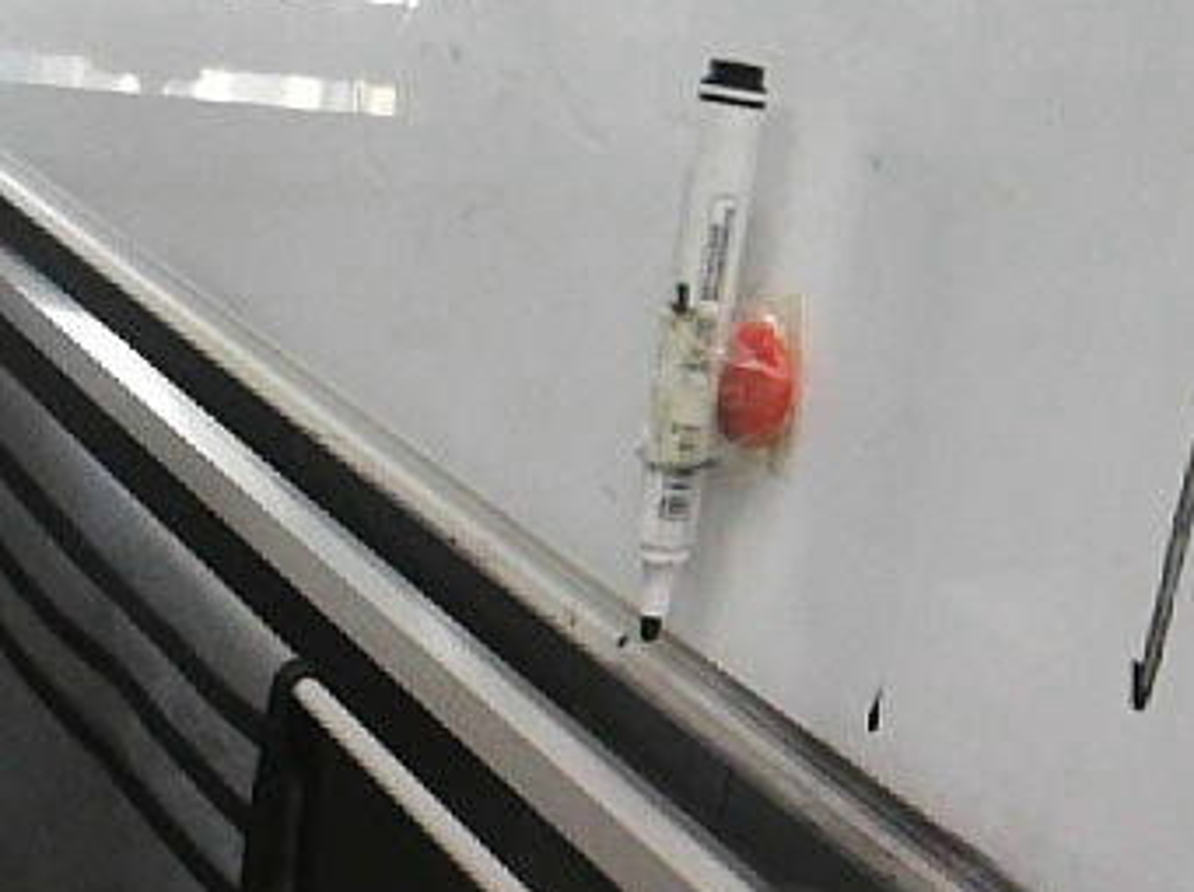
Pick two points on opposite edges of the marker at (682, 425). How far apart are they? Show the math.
Real span ≈ 13.3 cm
Edges: (652, 639), (735, 65)
Span in pixels = sqrt((735 - 652)^2 + (639 - 65)^2) = 580 px
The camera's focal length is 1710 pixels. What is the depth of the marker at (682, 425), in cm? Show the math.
Depth = focal length * real span / span in pixels = 1710 * 13.3 / 580 = 39.2 cm
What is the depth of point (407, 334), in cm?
52.6
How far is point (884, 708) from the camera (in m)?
0.377
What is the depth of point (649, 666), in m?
0.439
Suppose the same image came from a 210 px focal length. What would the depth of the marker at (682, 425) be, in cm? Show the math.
Depth = focal length * real span / span in pixels = 210 * 13.3 / 580 = 4.8 cm
